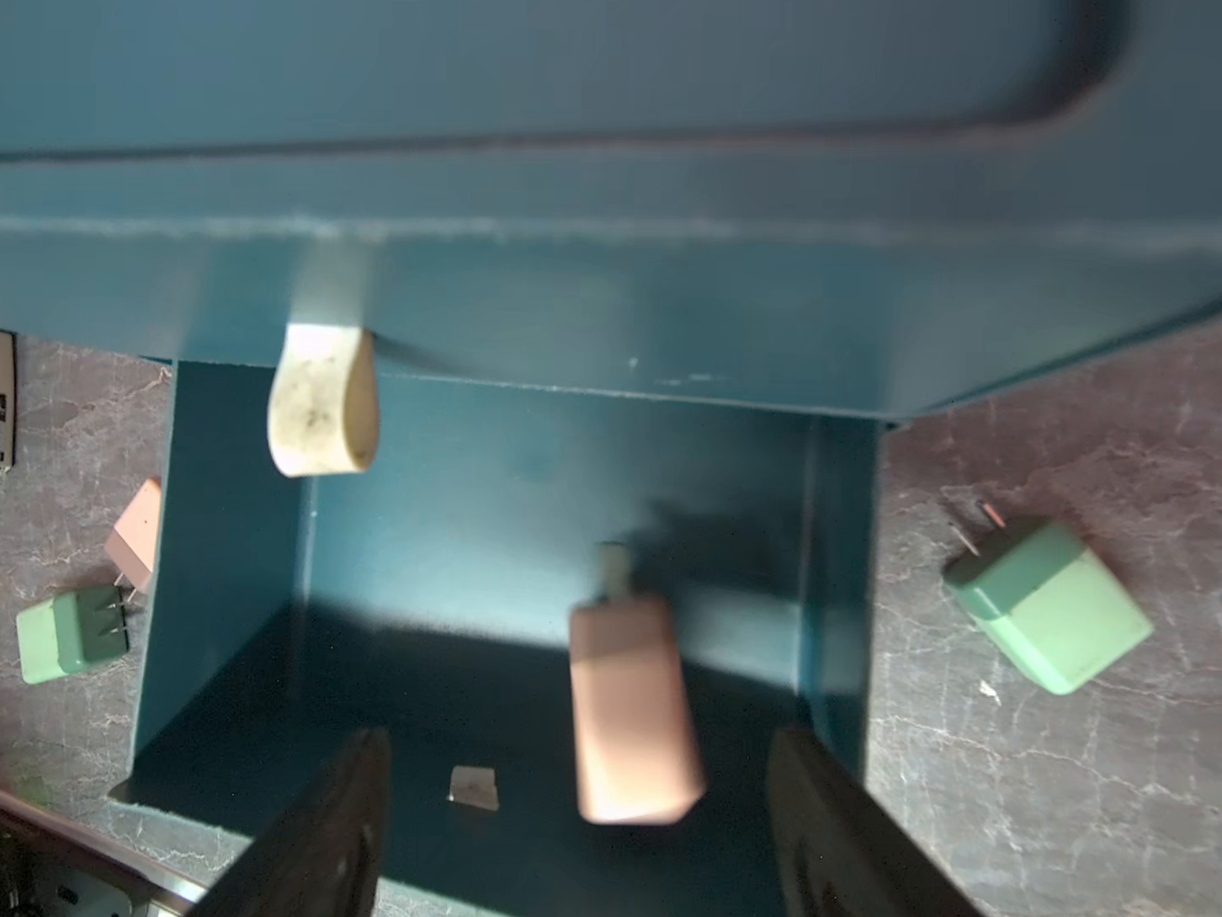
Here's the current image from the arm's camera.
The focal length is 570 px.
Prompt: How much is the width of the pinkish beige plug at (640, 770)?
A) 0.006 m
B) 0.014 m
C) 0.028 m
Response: C

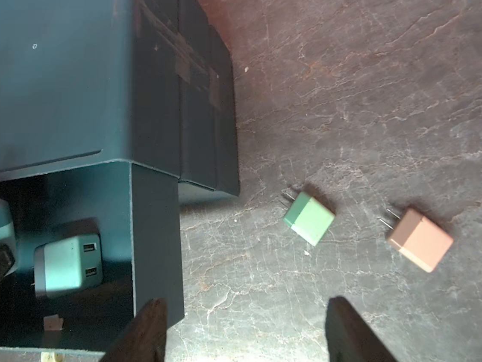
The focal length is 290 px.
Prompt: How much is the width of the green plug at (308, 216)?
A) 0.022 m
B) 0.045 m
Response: B

